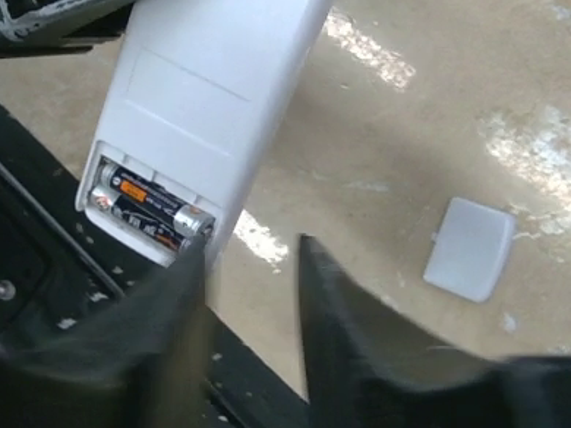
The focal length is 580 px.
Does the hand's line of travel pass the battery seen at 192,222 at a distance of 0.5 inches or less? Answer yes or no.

No

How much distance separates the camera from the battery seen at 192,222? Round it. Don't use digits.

Seven inches

